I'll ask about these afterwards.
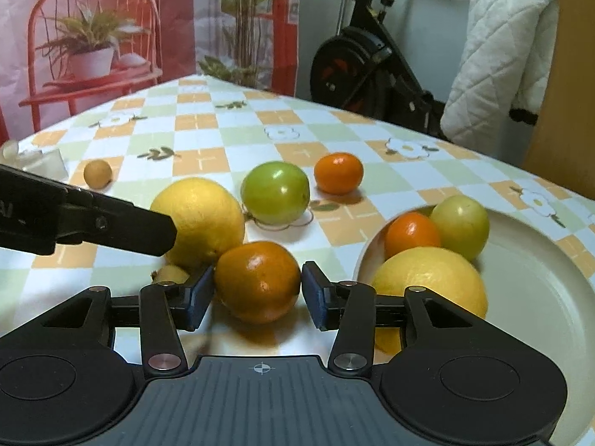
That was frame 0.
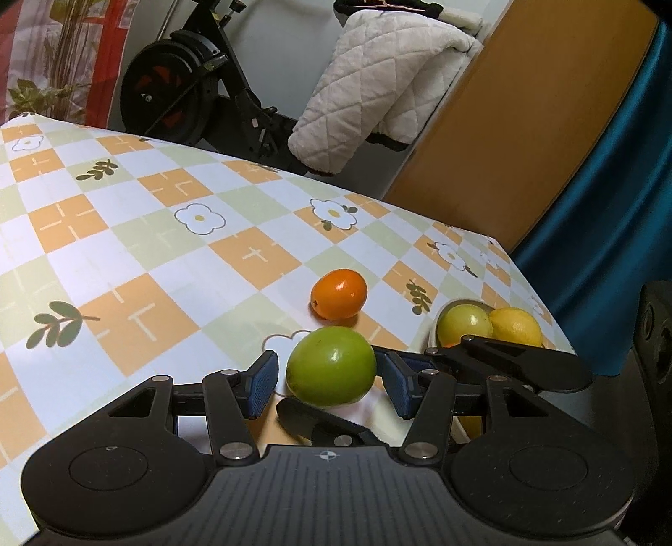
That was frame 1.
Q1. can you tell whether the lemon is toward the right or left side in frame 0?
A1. left

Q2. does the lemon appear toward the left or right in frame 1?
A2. right

